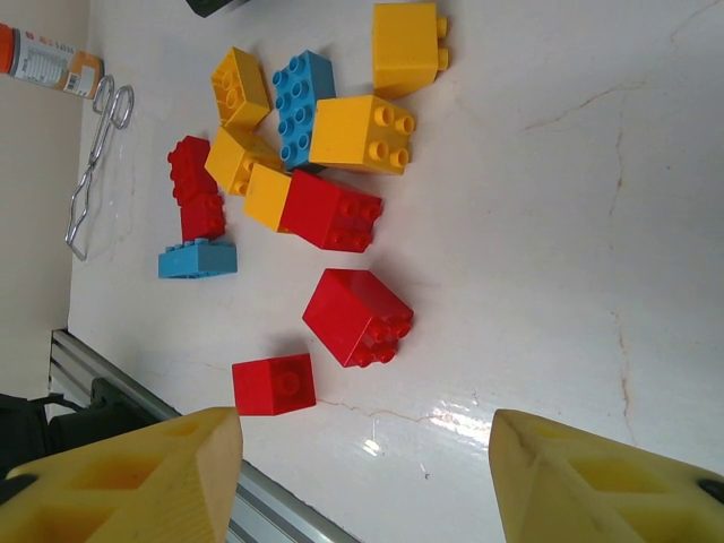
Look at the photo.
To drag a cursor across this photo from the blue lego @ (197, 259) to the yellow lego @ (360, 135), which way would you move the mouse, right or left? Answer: right
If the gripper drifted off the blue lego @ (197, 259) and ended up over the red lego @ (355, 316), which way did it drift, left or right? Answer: right
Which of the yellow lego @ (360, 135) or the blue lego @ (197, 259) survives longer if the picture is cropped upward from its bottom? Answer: the yellow lego
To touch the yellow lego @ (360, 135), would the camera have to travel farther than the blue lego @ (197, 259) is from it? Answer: no
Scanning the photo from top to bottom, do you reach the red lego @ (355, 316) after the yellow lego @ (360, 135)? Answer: yes
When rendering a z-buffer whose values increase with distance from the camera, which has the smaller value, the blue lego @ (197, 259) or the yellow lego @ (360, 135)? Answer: the yellow lego
